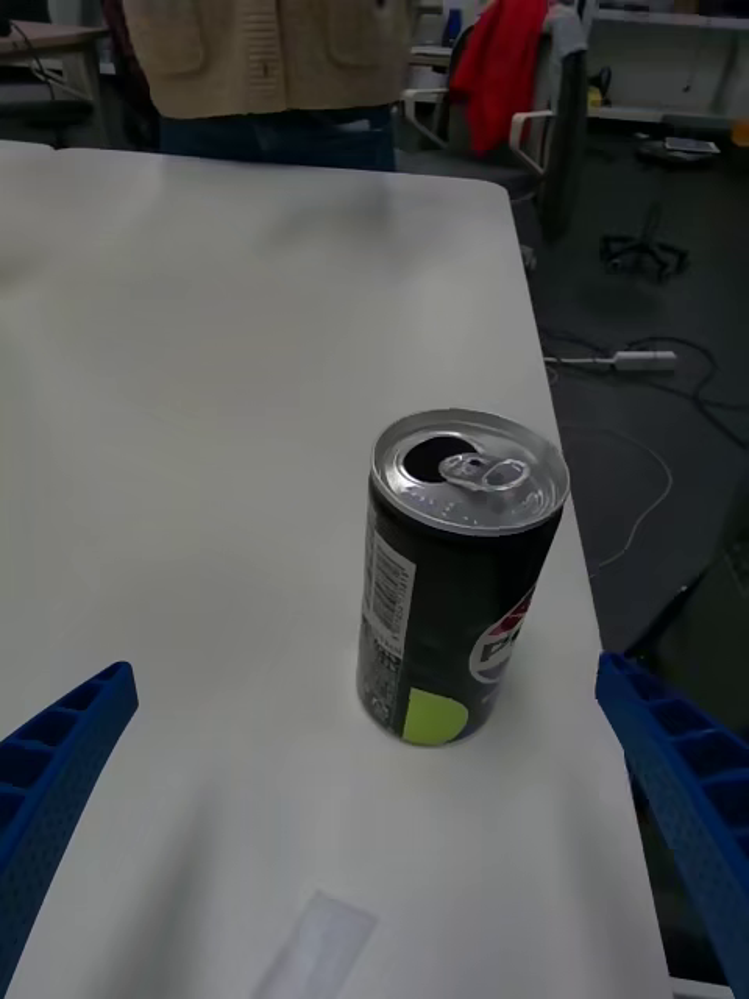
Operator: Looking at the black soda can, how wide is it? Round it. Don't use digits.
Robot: five centimetres
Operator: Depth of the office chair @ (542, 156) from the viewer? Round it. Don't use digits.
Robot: two hundred twenty-six centimetres
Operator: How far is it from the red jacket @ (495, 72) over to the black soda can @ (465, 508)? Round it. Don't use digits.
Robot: two hundred fifty-three centimetres
